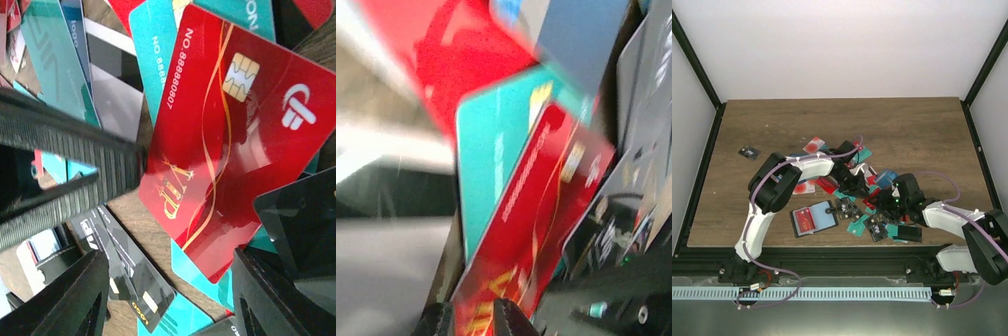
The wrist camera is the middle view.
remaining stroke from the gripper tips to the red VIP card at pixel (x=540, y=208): 2.6 cm
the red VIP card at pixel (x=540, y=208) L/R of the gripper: Right
